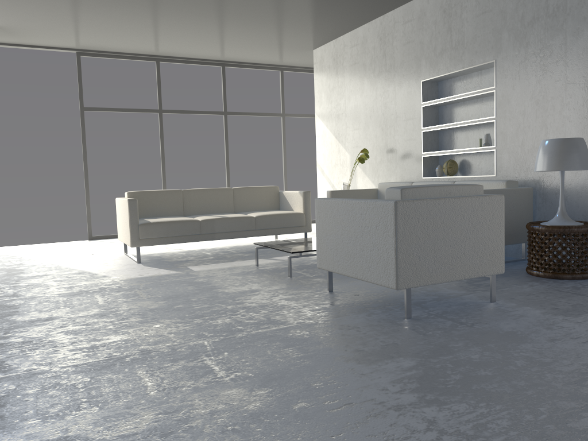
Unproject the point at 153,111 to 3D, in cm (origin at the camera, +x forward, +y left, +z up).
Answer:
(711, 197, 153)

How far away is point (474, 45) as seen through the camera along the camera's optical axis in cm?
452

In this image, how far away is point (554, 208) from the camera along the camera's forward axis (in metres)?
3.93

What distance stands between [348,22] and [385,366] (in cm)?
487

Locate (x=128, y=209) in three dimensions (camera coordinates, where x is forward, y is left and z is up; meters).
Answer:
(4.60, 1.50, 0.10)

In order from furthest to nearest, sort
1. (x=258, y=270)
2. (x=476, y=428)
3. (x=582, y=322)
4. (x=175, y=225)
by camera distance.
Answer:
1. (x=175, y=225)
2. (x=258, y=270)
3. (x=582, y=322)
4. (x=476, y=428)

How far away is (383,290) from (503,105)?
2.14 meters

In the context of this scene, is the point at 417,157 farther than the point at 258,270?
Yes

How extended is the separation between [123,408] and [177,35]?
541cm

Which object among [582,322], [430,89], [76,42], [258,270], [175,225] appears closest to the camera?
[582,322]

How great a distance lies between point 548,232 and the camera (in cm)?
337

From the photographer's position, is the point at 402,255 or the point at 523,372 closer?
the point at 523,372

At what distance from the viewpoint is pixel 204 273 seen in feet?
13.3

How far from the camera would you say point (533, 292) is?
3.01 m

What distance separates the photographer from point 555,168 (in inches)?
132

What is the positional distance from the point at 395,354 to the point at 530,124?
2.82 meters

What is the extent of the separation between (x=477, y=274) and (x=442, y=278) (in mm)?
246

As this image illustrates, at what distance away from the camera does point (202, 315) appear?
2741 millimetres

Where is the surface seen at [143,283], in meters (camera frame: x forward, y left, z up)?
(3.70, 1.09, -0.46)

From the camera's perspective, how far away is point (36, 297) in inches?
131

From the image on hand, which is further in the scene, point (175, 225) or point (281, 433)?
point (175, 225)

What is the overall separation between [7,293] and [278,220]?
8.44ft

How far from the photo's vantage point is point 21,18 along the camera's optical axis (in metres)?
5.35
